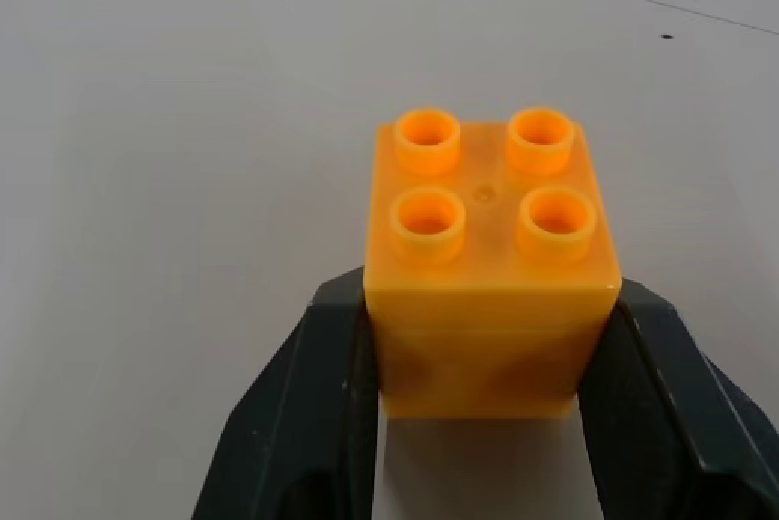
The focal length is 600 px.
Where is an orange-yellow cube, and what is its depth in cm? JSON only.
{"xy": [493, 279], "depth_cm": 7.2}
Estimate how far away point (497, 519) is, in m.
0.080
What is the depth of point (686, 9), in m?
0.182
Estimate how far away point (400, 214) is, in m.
0.075
